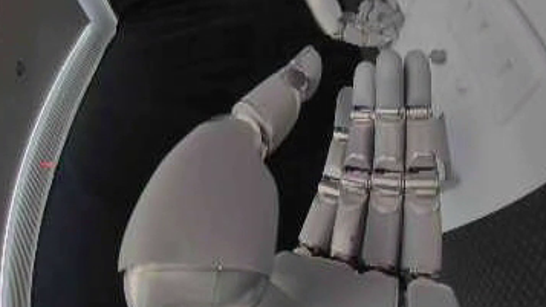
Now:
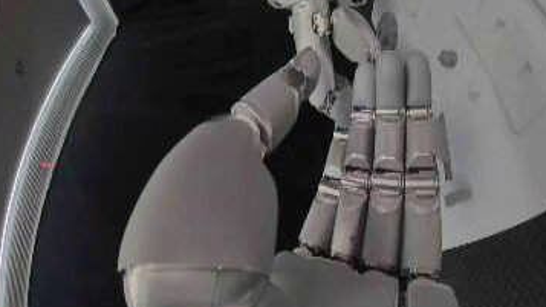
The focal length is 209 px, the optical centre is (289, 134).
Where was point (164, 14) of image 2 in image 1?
[163, 13]
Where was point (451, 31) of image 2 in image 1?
[442, 31]
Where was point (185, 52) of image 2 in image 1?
[185, 51]
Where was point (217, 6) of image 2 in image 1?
[217, 5]
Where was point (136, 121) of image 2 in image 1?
[138, 119]
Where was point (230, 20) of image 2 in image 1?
[229, 18]
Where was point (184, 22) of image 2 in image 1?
[183, 20]
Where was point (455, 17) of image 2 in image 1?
[444, 19]
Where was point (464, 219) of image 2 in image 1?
[453, 205]
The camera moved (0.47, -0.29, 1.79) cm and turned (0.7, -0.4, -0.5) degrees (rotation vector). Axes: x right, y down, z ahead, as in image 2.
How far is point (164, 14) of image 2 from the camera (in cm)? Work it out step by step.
Same point in image 1: (163, 13)
Lens distortion: too large to triangulate
Estimated depth ≈ 119.5 cm
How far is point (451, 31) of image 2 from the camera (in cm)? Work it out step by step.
Same point in image 1: (442, 31)
Lens distortion: too large to triangulate
Estimated depth ≈ 15.9 cm
